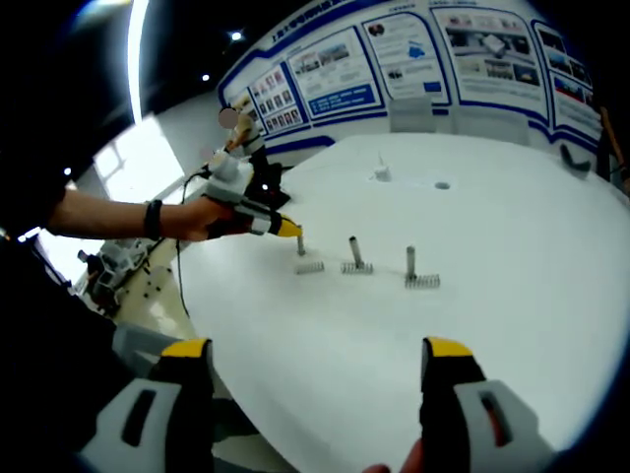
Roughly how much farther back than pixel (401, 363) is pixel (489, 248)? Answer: 6.1cm
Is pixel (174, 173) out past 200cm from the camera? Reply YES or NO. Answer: YES
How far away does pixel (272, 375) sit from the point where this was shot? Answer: 22.9cm
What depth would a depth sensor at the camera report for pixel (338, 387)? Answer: 19.6cm
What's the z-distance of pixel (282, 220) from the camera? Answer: 34.9cm
